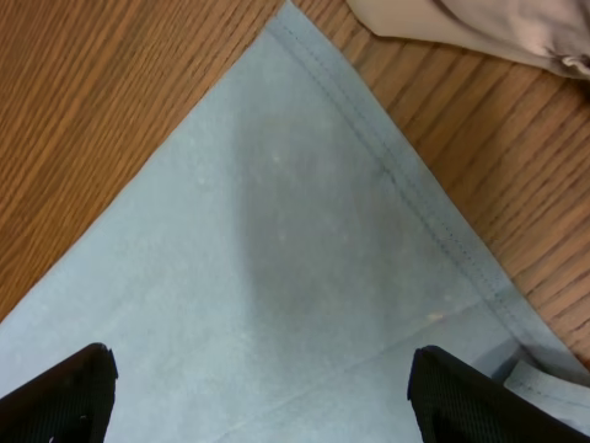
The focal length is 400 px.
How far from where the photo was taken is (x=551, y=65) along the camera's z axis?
158 mm

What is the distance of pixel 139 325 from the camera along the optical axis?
221 mm

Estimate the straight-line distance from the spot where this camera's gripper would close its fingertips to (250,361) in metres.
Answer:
0.129

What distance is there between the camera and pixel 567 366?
0.192 m

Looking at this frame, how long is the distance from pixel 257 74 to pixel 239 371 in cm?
15.5

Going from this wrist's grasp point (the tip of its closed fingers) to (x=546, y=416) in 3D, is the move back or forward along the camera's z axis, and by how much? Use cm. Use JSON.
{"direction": "back", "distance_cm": 3.1}

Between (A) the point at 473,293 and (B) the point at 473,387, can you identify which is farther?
(A) the point at 473,293

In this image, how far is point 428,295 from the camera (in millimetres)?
194

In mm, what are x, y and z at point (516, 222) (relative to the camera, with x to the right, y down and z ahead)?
(96, 0, 181)

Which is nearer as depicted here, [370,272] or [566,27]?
[566,27]

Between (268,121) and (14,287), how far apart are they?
18.6cm

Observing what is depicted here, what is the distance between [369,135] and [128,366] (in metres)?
0.187

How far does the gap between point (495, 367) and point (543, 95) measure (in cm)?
12.4

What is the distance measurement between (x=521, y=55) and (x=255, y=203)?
12.4 cm

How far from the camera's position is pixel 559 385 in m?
0.191

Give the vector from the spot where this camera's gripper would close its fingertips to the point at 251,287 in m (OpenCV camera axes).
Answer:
(-0.015, -0.001, 0.111)

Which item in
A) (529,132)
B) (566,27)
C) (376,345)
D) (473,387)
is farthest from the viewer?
(376,345)

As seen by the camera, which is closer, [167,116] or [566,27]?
[566,27]

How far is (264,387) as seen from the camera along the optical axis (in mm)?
218

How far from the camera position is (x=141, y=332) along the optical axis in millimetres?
222

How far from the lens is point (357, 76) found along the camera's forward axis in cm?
17.5

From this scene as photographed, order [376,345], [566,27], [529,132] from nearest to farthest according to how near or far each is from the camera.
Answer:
[566,27] < [529,132] < [376,345]

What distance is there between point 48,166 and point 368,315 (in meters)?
0.187

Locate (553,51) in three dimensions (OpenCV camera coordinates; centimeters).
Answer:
(8.9, -5.9, 14.4)

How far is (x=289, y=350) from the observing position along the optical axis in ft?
0.691

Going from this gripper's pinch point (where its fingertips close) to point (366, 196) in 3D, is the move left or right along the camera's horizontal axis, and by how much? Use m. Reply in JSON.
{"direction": "right", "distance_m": 0.041}

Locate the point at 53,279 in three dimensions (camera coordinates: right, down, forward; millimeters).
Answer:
(-142, 34, 222)
